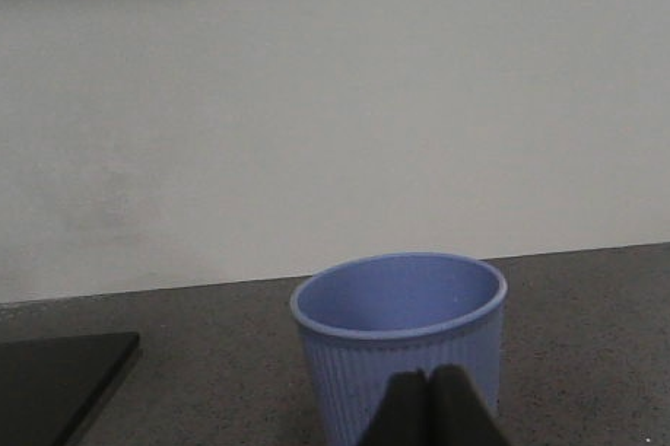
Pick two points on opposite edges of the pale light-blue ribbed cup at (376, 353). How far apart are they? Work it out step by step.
Actual size ≈ 7.0 cm
Endpoints: (309, 372), (502, 320)
Apparent size = √((502 - 309)² + (372 - 320)²) = 200 px
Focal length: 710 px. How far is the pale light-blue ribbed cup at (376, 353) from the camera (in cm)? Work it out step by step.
Distance = focal length · actual size / apparent size = 710 · 7.0 / 200 = 24.9 cm
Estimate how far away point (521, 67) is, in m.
0.565
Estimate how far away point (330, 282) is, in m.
0.297
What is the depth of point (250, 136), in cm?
56.3
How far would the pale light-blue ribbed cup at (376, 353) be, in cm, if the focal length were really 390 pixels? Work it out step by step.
Distance = focal length · actual size / apparent size = 390 · 7.0 / 200 = 13.7 cm
